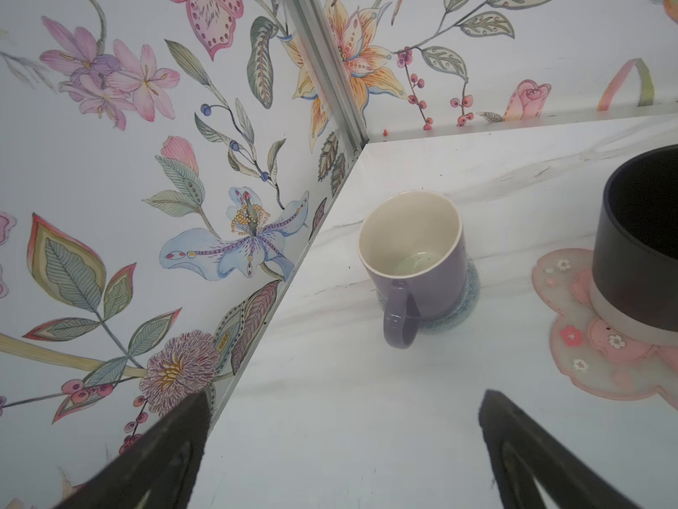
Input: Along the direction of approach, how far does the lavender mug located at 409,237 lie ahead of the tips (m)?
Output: It's 0.201 m.
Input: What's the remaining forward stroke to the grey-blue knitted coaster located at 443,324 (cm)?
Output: 14.7 cm more.
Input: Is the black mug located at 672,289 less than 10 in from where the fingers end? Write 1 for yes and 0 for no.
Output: 1
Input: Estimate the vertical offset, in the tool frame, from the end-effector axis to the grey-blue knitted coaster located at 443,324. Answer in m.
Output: Go 0.093 m down.
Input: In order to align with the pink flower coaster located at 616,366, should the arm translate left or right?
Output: That's right.
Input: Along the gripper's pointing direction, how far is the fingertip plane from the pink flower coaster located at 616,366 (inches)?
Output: Looks like 3.3 in.
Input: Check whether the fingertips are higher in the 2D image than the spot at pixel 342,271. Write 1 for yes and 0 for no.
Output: 0.
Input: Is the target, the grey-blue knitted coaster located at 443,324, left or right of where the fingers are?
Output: Easy: right.
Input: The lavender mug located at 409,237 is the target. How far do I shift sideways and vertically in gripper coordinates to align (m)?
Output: It's 0.066 m right and 0.034 m down in the gripper's frame.
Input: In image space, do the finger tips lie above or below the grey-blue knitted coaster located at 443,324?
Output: In the 2D image, the finger tips are below the grey-blue knitted coaster located at 443,324.
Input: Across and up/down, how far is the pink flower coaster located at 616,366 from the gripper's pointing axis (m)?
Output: Shift 0.193 m right and 0.074 m down.
